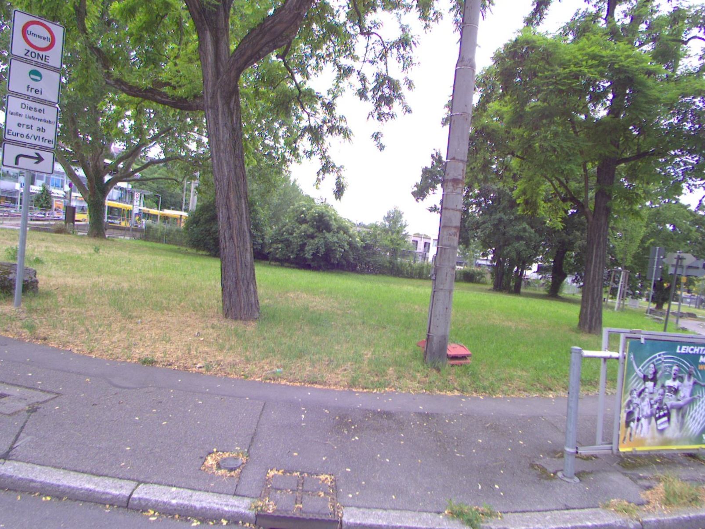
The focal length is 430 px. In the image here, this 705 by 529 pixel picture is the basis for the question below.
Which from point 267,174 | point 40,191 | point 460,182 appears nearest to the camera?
point 460,182

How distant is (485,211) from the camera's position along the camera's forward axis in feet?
79.1

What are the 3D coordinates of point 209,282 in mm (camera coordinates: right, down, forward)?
(-3861, 466, 11690)

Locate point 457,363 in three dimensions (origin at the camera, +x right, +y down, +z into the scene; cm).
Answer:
(138, 125, 573)

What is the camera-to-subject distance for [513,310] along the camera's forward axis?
14362mm

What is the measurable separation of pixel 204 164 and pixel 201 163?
0.69ft

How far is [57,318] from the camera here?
19.7ft

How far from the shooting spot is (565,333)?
32.6 feet

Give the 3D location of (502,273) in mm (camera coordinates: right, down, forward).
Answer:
(10059, 622, 29256)

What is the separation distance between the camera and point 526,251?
81.0 ft

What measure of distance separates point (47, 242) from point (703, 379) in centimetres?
2120

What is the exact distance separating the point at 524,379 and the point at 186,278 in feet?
29.3

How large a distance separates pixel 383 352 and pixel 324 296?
234 inches

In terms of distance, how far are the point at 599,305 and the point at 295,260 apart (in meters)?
19.5

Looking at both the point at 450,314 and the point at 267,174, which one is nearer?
the point at 450,314

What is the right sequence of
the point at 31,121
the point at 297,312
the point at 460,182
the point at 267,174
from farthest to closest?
the point at 267,174, the point at 297,312, the point at 31,121, the point at 460,182

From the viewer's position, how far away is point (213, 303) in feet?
27.8

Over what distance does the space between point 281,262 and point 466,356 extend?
70.8 ft

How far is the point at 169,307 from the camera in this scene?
24.5 ft

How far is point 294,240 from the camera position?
2400 centimetres

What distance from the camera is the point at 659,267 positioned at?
23181 millimetres

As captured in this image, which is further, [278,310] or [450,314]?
[278,310]
